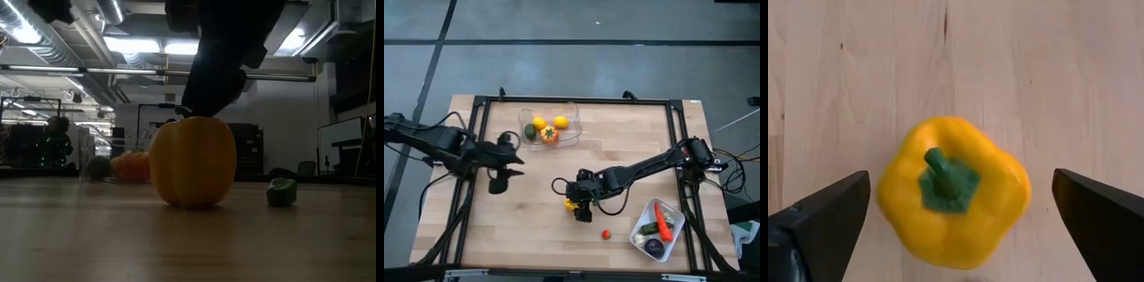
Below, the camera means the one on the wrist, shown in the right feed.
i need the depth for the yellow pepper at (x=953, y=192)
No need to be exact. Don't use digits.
four inches

